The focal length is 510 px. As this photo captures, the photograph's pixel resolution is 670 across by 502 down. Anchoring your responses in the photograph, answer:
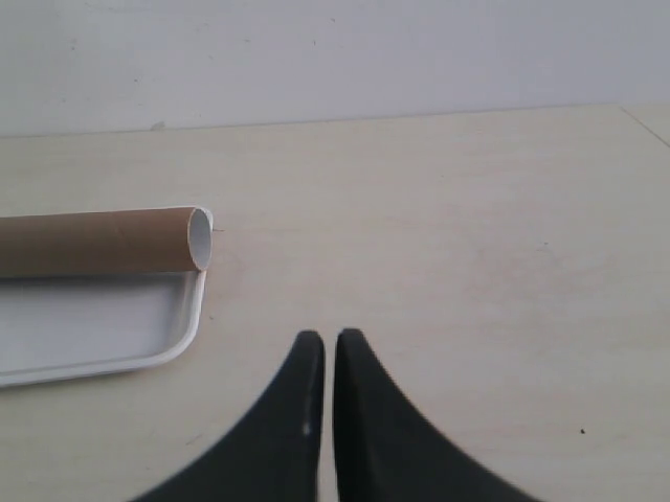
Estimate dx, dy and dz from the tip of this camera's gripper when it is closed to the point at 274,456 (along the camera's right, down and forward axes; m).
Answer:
(-0.007, -0.002, -0.051)

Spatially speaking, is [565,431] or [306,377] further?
[565,431]

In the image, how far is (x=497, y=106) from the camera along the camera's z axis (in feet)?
2.09

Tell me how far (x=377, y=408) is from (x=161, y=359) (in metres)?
0.28

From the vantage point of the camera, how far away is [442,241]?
0.42 meters

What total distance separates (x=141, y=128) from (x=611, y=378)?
1.886ft

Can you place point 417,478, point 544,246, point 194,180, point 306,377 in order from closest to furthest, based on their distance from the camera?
point 417,478, point 306,377, point 544,246, point 194,180

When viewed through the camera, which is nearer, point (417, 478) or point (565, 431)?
point (417, 478)

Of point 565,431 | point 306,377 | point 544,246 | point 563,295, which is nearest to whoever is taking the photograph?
point 306,377

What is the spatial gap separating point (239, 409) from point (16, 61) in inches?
20.90

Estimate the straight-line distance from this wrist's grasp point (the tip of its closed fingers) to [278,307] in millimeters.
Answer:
252

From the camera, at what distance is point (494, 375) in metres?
0.31

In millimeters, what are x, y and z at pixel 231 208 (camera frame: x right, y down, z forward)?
(-95, -19, 484)

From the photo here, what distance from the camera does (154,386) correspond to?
12.48 inches

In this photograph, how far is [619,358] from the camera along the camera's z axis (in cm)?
31.3

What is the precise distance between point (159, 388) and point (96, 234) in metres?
0.13

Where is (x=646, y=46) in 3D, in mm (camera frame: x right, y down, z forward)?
(357, -208, 593)

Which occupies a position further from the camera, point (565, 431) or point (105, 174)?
point (105, 174)

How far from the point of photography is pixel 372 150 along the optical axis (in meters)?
0.57

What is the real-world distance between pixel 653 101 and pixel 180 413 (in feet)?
2.07

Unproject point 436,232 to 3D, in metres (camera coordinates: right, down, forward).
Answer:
(0.086, 0.003, 0.432)

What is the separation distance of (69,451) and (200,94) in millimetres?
446

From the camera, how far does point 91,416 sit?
302mm

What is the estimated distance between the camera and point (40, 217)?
15.64 inches

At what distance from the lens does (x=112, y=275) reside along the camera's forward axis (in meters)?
0.41

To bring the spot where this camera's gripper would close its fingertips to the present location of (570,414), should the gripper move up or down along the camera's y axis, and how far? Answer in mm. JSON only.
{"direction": "down", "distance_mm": 69}

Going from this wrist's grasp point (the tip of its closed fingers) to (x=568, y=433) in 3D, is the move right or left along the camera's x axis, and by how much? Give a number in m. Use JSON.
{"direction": "right", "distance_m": 0.124}
